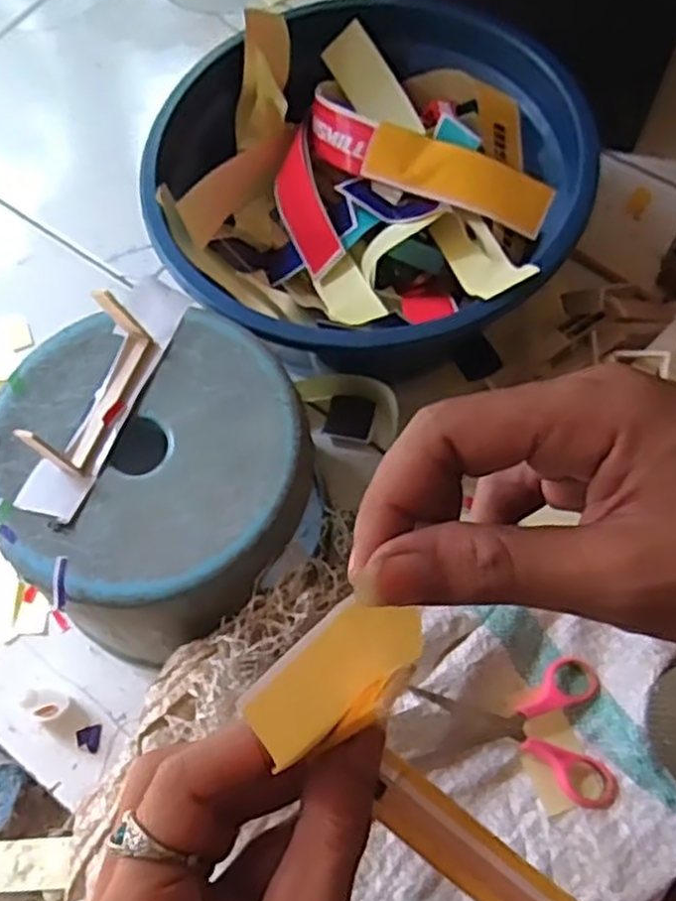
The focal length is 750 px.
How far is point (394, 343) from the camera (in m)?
0.59
